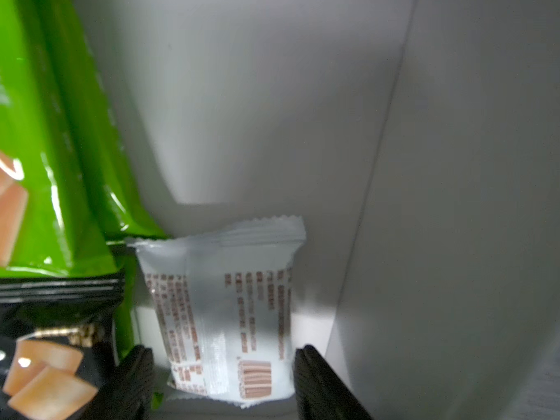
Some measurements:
Q: How far back from the lens is the white packet seen at (224, 306)? No need to be exact.
A: 3 inches.
Q: Is the point at (79, 50) nearer to the point the photo was taken from than the point at (139, 246)? (Y/N)
A: Y.
Q: How far would I have to move to get from the point at (375, 42) to the white packet seen at (224, 306) in a straight line? No need to be exact.
A: 3 inches.
Q: What's the distance from my viewpoint to the point at (351, 84)? No need to be exact.
A: 3 inches.
Q: What is the distance between the camera and the point at (87, 380)? No need to be exact.
A: 3 inches.
Q: The point at (375, 42) — depth? No need to be exact.
A: 3 inches.
Q: How far is the point at (351, 84) from the point at (8, 335)? No need to be exact.
A: 5 inches.
